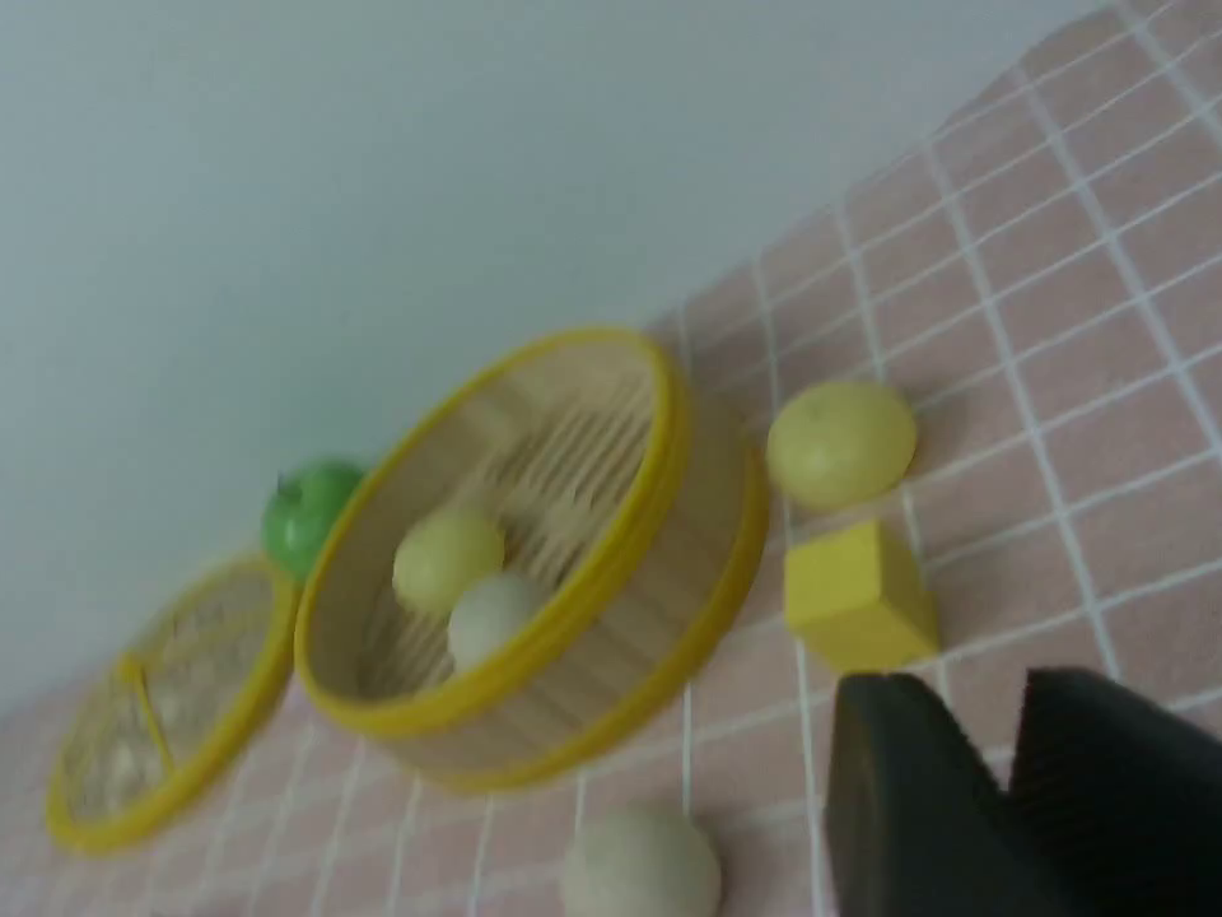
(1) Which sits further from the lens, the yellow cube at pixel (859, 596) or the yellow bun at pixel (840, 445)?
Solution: Farther: the yellow bun
